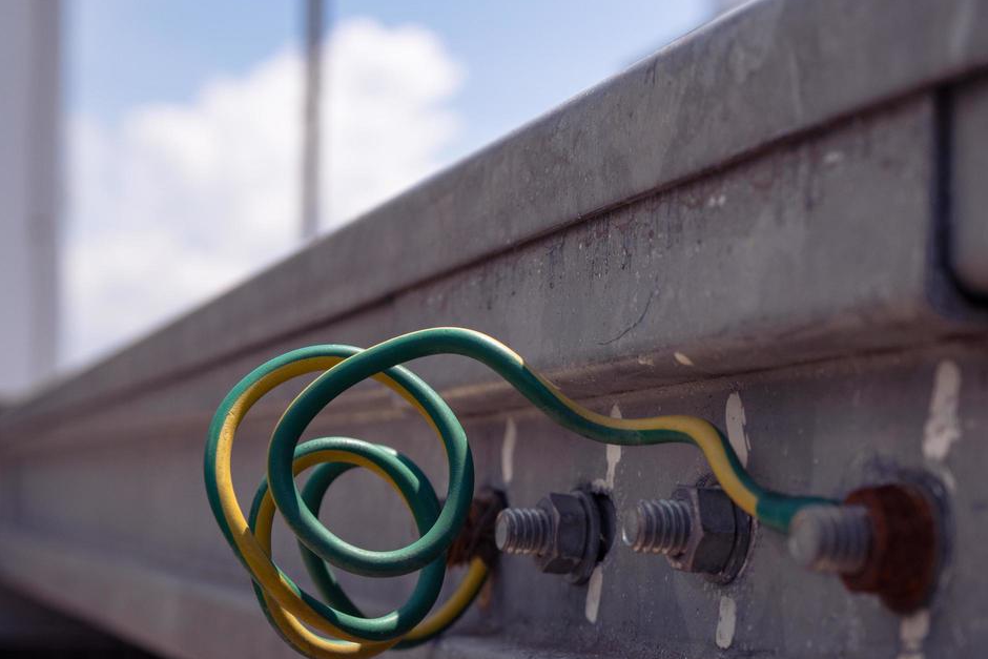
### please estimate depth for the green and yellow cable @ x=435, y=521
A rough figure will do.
approximately 0.38 m

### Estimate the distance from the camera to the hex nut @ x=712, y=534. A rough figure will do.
approximately 0.35 m

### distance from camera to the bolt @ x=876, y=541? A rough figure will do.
approximately 0.31 m

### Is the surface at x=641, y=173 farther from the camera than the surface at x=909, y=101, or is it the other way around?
the surface at x=641, y=173

